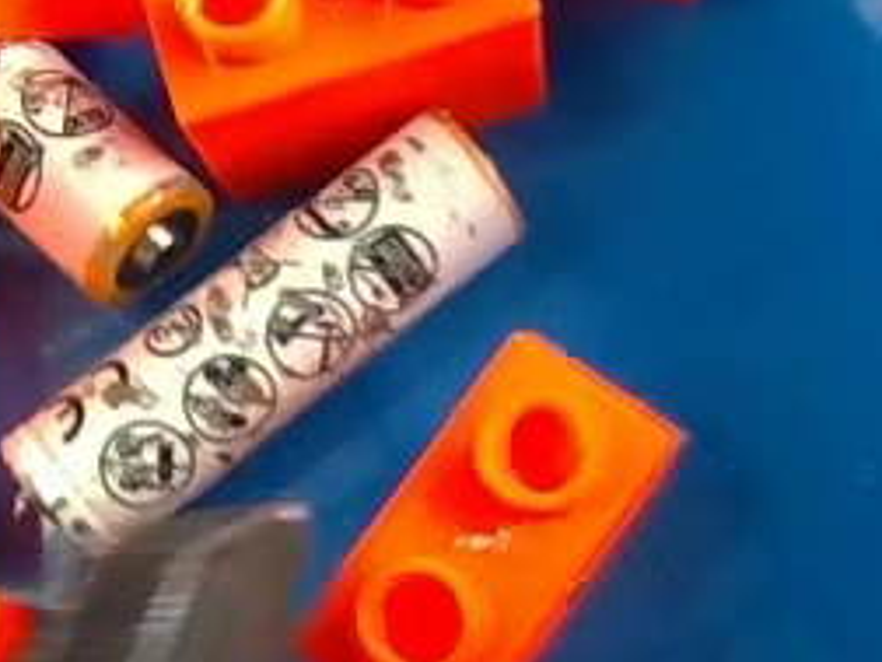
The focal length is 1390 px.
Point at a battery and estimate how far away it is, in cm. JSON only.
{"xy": [414, 218], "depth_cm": 12.0}
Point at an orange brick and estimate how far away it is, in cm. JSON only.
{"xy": [432, 628], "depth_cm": 11.2}
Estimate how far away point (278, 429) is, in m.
0.131
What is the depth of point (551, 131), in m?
0.133
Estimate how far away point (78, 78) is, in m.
0.124
